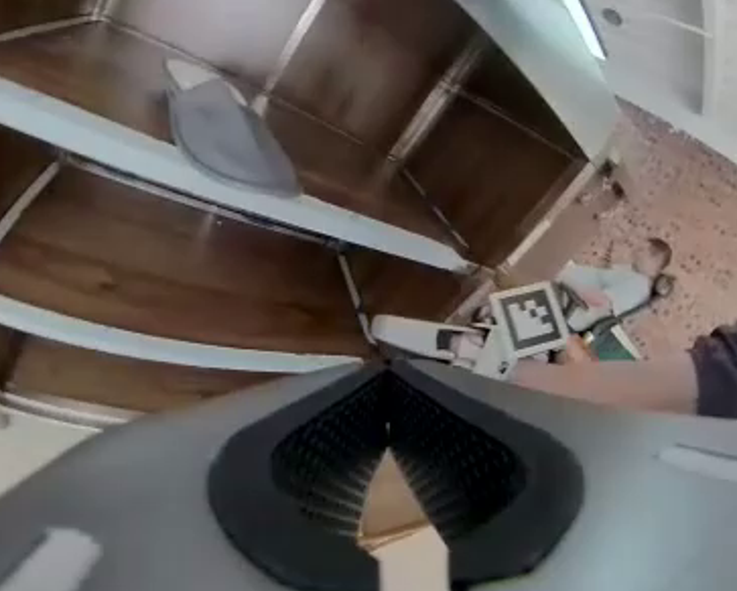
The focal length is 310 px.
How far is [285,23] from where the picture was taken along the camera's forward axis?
425 millimetres

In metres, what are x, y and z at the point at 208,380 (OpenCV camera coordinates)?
(-0.258, 0.147, 0.483)

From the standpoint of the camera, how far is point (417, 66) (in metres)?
0.556

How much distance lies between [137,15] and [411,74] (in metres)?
0.587

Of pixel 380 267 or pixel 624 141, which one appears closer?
pixel 380 267

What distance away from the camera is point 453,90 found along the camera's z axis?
57.6 cm

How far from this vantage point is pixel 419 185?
63.9cm

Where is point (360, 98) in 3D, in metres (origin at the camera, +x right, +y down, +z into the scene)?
(-0.023, -0.435, 0.588)

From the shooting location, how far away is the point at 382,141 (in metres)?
0.688

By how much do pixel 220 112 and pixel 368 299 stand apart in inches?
21.37

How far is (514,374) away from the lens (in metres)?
0.271

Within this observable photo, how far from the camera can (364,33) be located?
47.5 cm

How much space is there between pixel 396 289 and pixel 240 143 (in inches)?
18.37

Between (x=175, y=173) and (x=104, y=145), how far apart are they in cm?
7.1

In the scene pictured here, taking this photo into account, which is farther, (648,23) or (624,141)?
(624,141)

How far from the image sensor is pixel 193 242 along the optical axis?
0.601 m

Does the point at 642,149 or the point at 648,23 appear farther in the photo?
the point at 642,149

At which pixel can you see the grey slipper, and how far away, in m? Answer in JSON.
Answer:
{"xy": [228, 133], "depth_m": 0.262}

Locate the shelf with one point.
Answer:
[45, 116]
